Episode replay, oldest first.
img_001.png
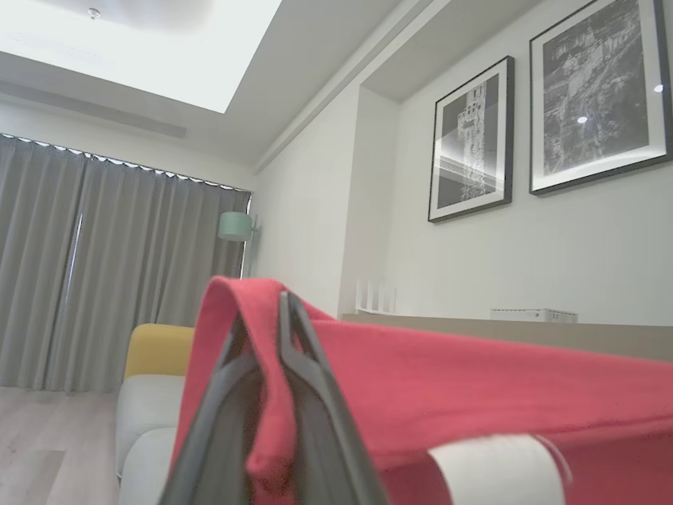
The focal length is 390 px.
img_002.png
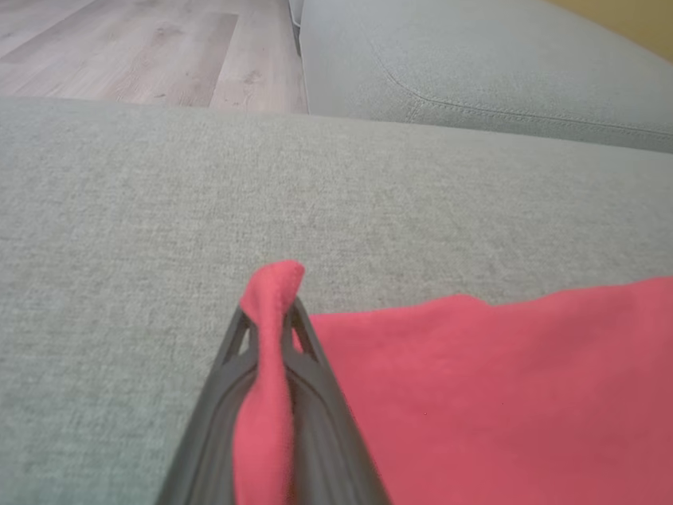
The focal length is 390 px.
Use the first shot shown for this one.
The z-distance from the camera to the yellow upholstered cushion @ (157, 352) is 8 ft.
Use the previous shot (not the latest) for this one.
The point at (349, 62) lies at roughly 8 ft from the camera.
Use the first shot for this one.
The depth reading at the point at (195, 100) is 9 ft.
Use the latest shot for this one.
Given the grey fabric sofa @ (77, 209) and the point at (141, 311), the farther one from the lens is the grey fabric sofa @ (77, 209).
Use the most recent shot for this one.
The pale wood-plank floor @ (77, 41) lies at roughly 4 ft from the camera.
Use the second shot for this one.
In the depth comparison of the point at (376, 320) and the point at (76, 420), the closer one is the point at (76, 420).
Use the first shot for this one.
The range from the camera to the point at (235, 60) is 8 ft.
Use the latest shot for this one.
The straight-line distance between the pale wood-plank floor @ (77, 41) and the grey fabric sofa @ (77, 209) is 5 ft.
